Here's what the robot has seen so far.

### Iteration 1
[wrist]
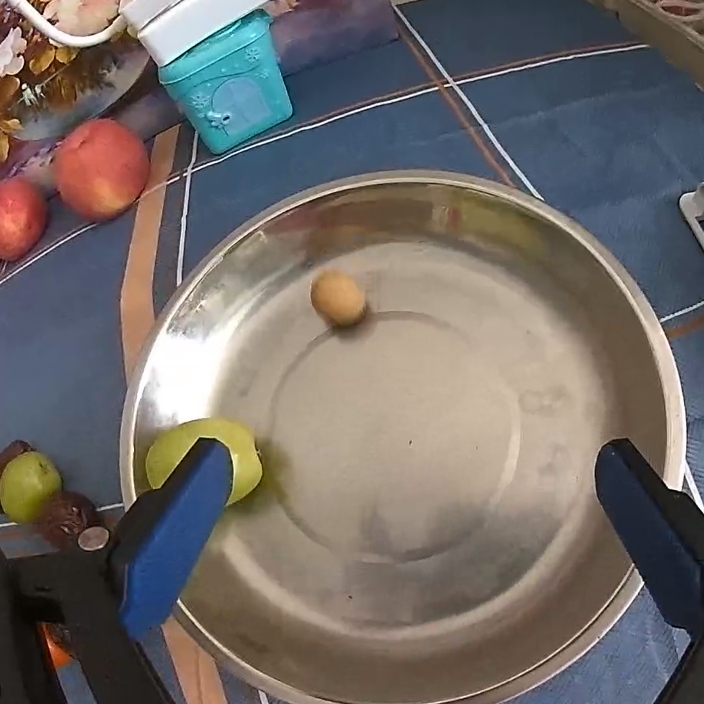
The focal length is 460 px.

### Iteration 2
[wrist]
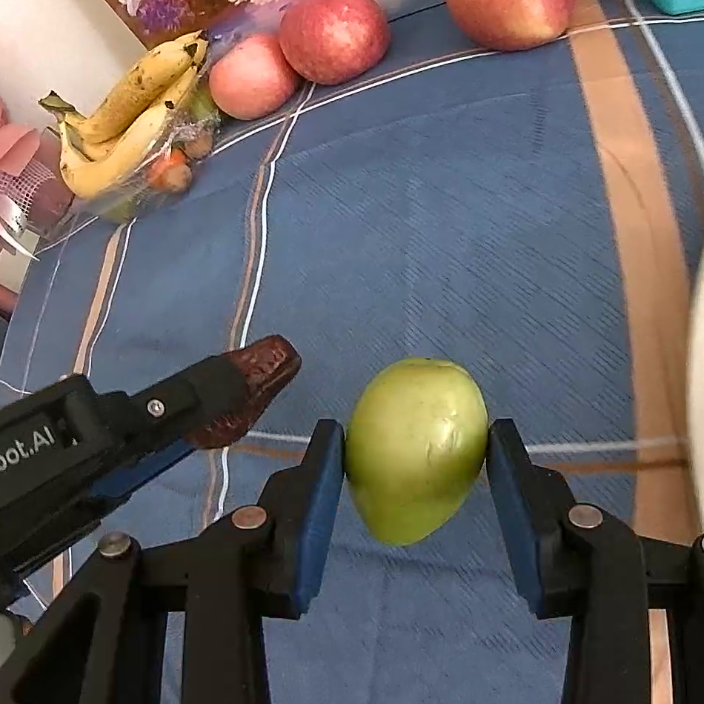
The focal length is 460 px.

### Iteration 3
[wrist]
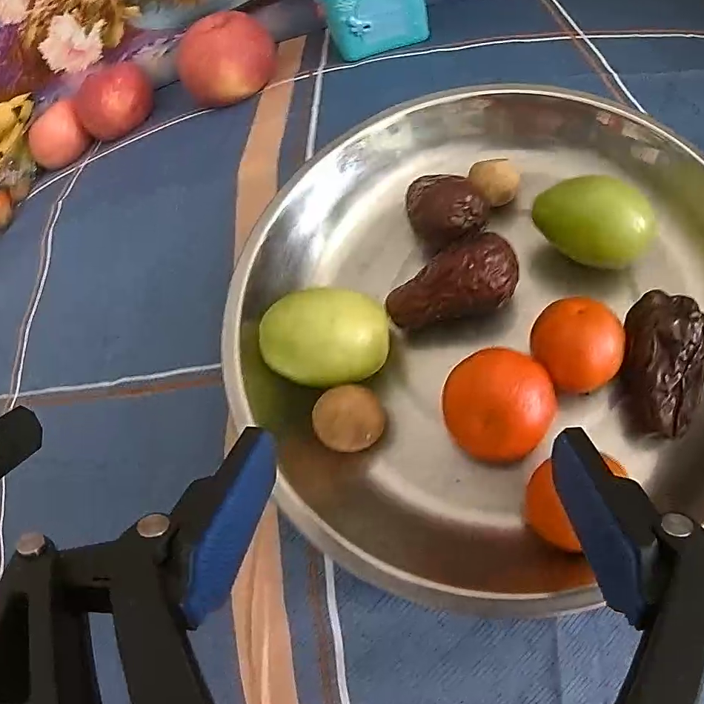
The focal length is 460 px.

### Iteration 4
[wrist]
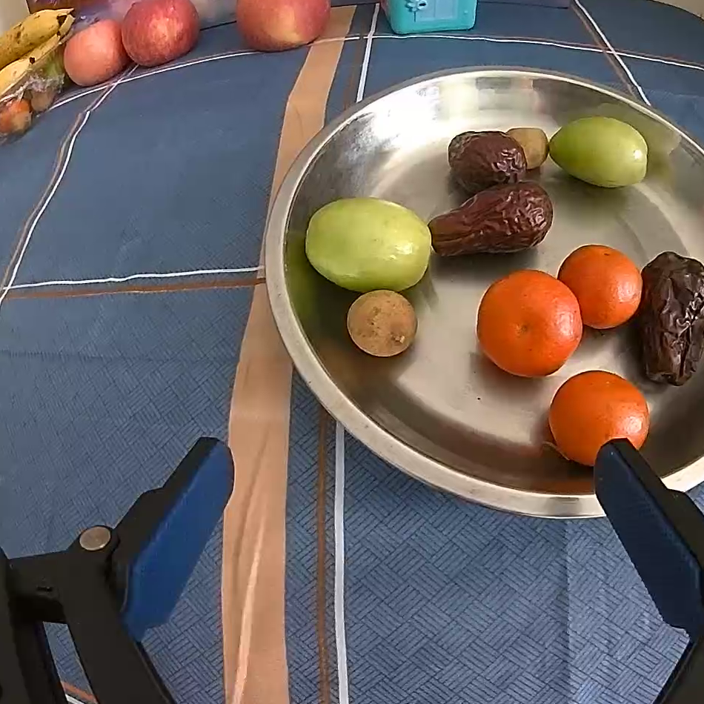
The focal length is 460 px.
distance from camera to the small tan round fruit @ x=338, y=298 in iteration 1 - 197 mm
